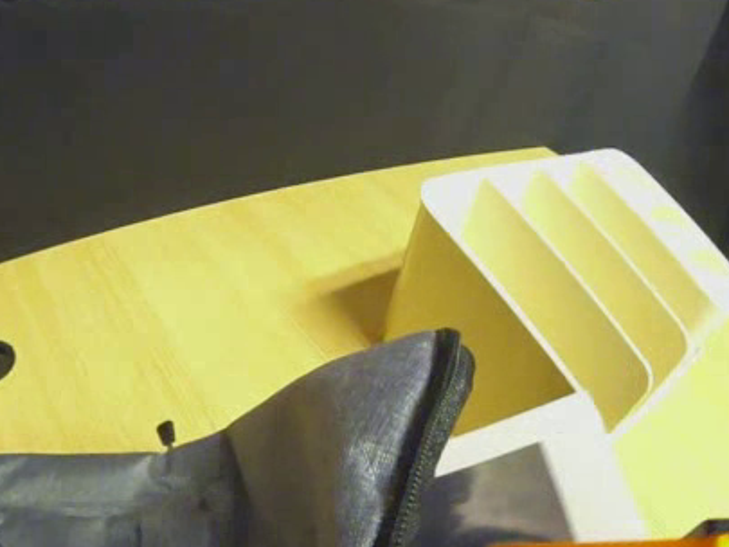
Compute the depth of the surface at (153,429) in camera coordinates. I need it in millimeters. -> The depth is 410 mm.
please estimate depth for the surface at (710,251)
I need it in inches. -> Somewhere near 21 in.
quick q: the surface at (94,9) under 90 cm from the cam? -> yep
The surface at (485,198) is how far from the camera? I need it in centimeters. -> The depth is 49 cm.
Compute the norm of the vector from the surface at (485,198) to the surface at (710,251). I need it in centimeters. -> 27 cm
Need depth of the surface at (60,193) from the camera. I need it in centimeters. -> Its depth is about 53 cm.
